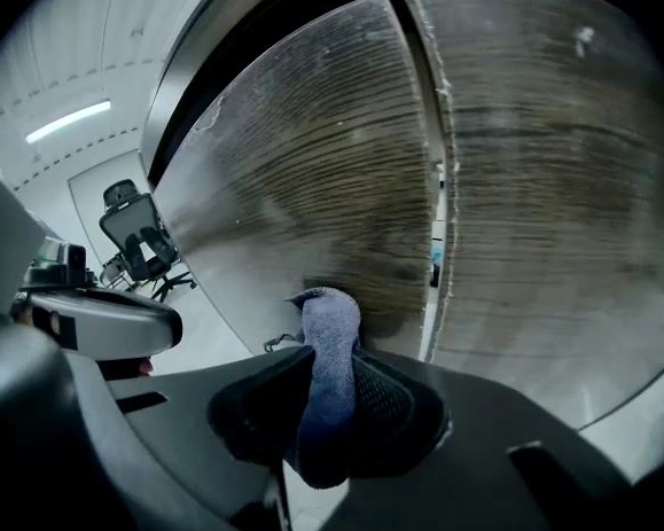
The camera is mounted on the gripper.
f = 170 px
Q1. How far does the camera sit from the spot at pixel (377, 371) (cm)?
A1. The spot at pixel (377, 371) sits about 7.4 cm away.

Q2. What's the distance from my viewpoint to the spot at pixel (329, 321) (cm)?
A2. 10.1 cm.

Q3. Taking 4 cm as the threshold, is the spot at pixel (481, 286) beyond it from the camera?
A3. yes

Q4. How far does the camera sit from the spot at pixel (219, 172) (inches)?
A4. I'd estimate 4.1 in.

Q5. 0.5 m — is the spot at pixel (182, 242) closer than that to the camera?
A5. yes

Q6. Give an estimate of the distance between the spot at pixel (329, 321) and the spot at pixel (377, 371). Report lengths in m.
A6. Roughly 0.039 m.

